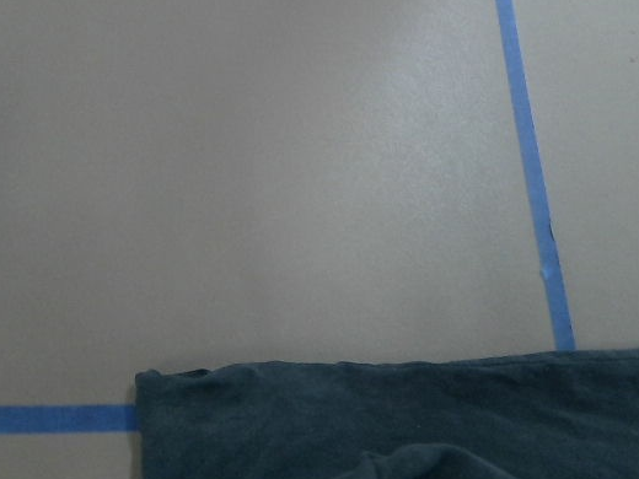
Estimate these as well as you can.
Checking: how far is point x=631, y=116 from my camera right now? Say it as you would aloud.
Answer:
three hundred eight millimetres
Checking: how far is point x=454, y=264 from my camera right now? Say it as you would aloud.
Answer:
two hundred sixty-four millimetres
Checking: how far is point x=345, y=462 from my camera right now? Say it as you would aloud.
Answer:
two hundred twenty-three millimetres
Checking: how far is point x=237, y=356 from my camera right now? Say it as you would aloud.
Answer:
two hundred thirty-four millimetres
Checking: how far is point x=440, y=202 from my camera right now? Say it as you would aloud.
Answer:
two hundred seventy-three millimetres
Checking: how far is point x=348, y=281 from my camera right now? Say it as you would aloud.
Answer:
two hundred fifty-three millimetres
